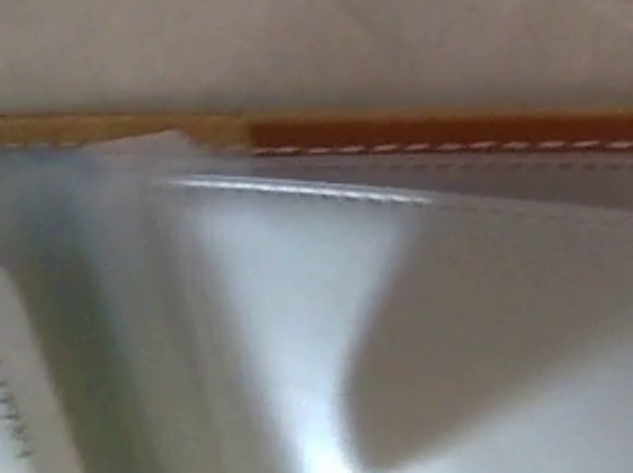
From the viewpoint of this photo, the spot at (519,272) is 3 inches away.
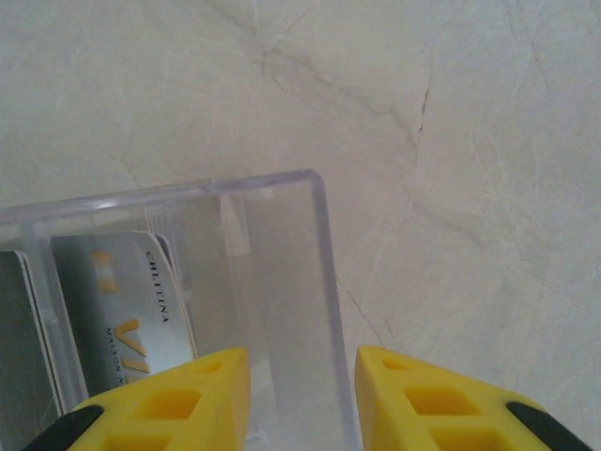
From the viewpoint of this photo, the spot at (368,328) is 6 inches away.
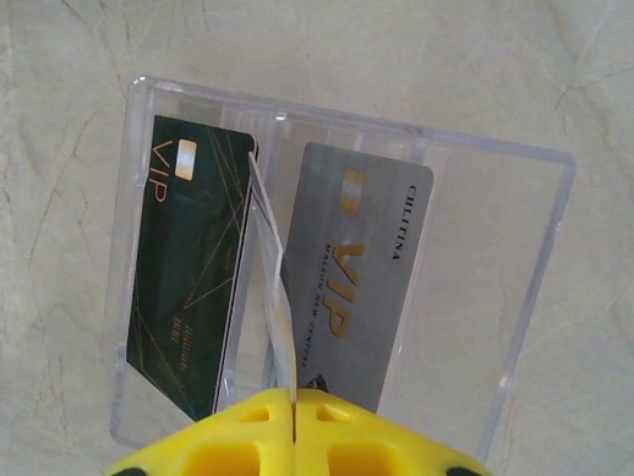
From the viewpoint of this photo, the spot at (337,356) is 4 inches away.
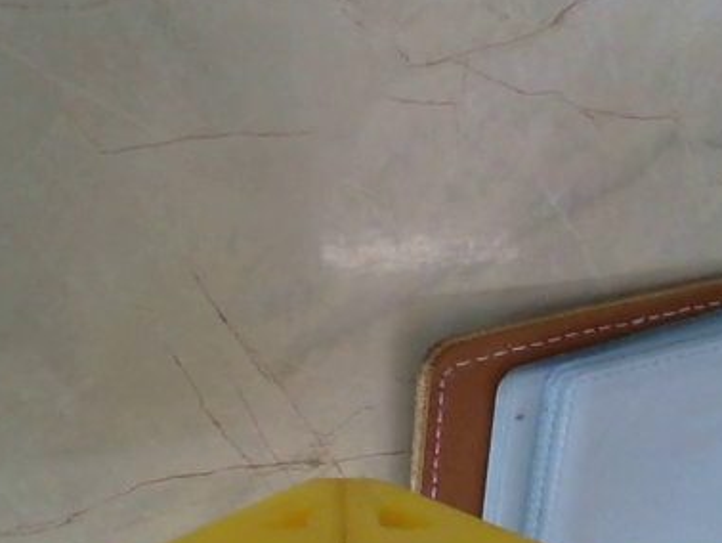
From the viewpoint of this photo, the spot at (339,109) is 3 inches away.
